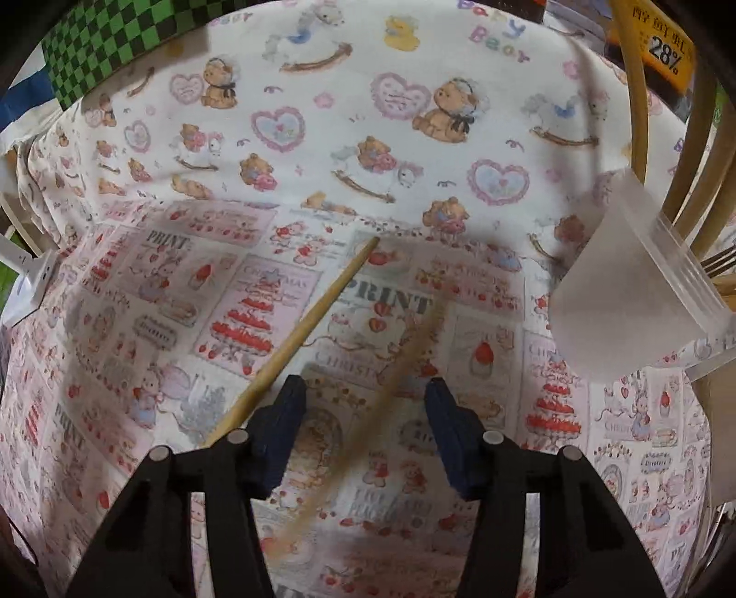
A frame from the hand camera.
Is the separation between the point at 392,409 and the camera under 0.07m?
nope
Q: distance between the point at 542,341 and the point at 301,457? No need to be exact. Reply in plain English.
I get 0.14m.
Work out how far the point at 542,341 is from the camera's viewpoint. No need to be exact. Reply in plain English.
Somewhere near 0.14m.
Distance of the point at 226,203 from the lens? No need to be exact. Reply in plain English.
Close to 0.19m.
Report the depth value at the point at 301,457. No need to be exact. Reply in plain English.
That's 0.11m.
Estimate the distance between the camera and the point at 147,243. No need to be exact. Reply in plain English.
It's roughly 0.18m from the lens.
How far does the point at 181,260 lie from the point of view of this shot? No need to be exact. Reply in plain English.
About 0.17m.
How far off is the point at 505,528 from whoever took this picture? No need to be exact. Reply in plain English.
Approximately 0.04m.
